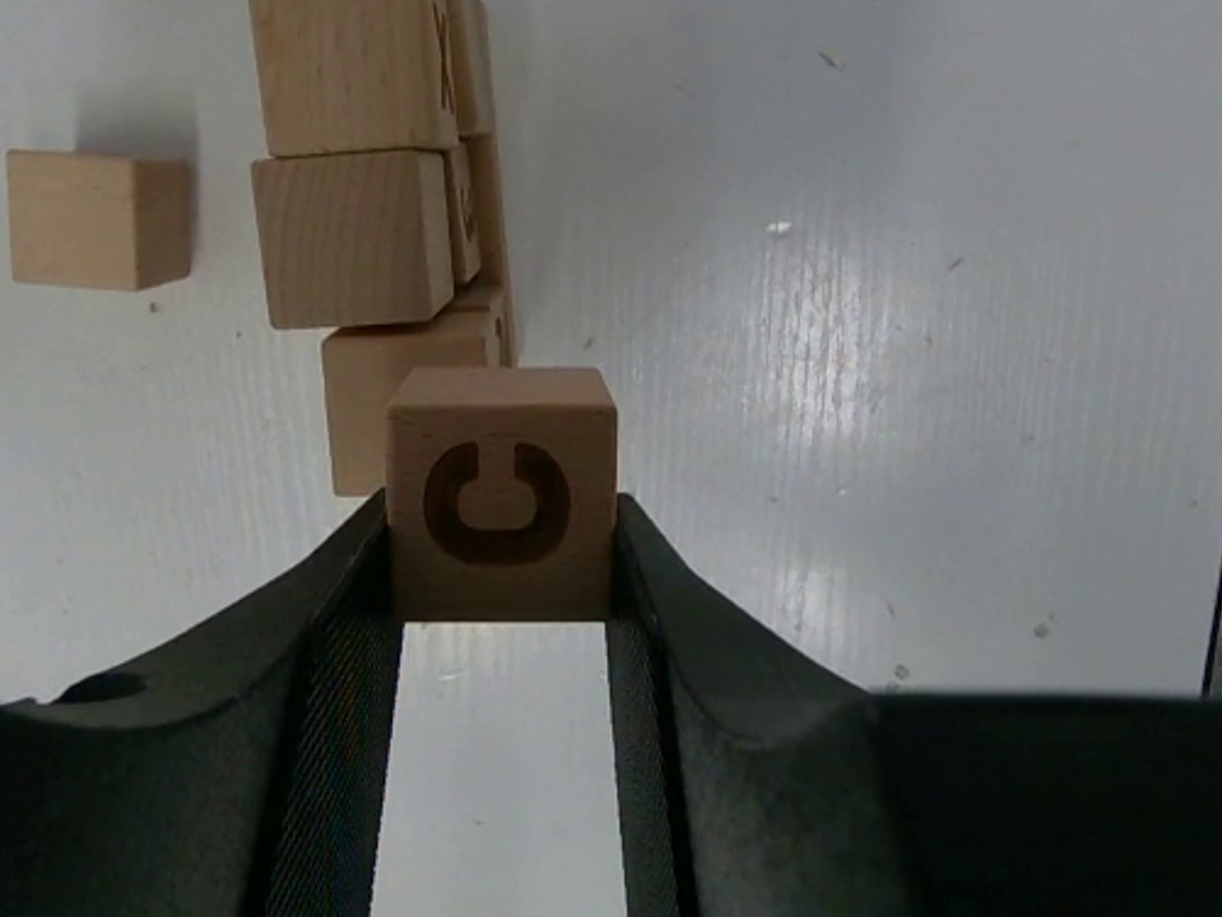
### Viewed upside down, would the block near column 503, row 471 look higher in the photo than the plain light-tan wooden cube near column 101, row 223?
yes

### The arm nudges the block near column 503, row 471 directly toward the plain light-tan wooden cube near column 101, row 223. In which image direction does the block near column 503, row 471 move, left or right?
left

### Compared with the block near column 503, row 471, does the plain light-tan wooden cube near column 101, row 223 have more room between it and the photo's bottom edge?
yes

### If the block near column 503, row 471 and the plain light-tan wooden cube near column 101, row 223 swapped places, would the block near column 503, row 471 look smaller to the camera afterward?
yes

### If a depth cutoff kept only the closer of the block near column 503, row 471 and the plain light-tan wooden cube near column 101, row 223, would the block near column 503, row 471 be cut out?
no

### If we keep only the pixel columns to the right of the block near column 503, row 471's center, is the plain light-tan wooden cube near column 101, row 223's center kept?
no

